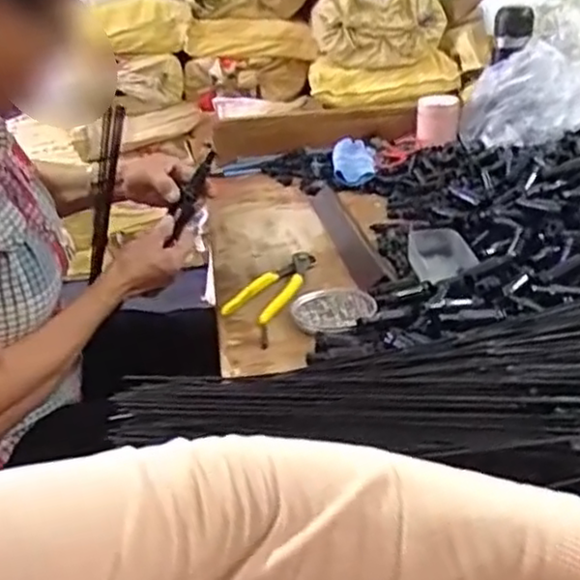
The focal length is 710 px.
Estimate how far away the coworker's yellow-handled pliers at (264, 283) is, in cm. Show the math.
Edges: (223, 316), (315, 258)
Physical size parallel to the image plane: about 13.0 cm
Apparent size = sqrt((315 - 223)^2 + (316 - 258)^2) = 109 px
Depth = focal length * physical size / apparent size = 710 * 13.0 / 109 = 84.7 cm
